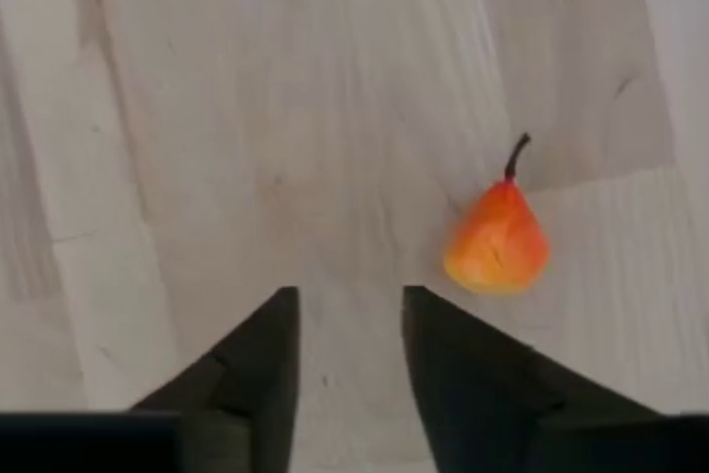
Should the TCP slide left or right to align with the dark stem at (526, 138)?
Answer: From what I can see, right.
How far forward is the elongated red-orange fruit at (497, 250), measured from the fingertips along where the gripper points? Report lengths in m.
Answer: The elongated red-orange fruit at (497, 250): 0.05 m.
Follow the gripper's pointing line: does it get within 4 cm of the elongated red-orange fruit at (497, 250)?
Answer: No.
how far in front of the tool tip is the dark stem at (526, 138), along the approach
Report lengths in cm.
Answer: I'd say 8 cm.
